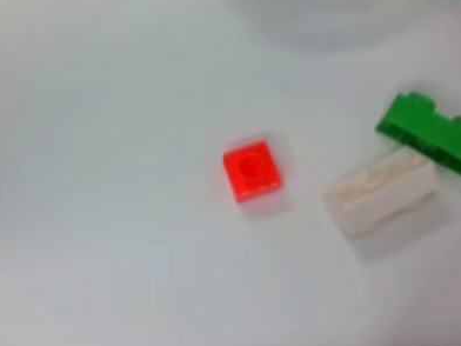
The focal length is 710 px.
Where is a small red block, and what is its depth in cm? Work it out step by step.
Location: (251, 166)
Edge pixels: (244, 148), (260, 193)
Size in the image = sqrt((260 - 244)^2 + (193 - 148)^2) = 48 px
Actual size ≈ 1.6 cm
Distance from the camera = focal length * actual size / size in the image = 710 * 1.6 / 48 = 23.7 cm
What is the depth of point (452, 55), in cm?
24.0
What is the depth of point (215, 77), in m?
0.248
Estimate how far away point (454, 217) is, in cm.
23.1
